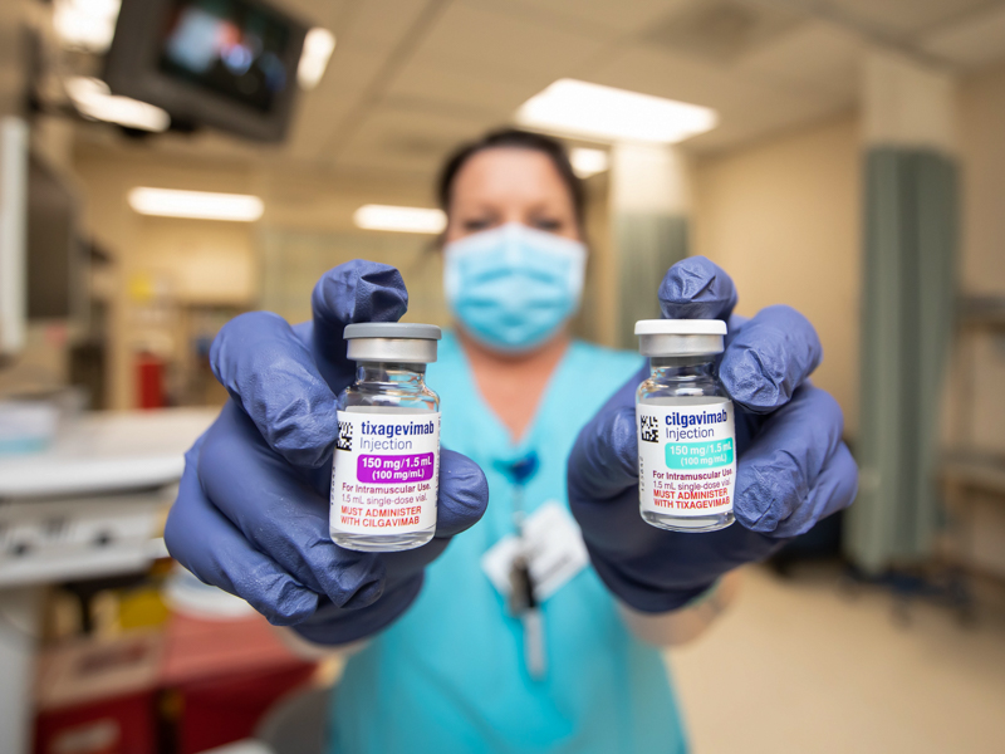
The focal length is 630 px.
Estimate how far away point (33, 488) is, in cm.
76.8
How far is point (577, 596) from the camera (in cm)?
58.9
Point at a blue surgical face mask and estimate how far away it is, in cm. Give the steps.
Pixel: (514, 284)
Edge pixels: (444, 289), (582, 279)
Span in the image = sqrt((582 - 444)^2 + (289 - 279)^2) = 138 px
Actual span ≈ 13.0 cm
Depth = focal length * actual span / span in the image = 630 * 13.0 / 138 = 59.3 cm
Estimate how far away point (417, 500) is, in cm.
32.6
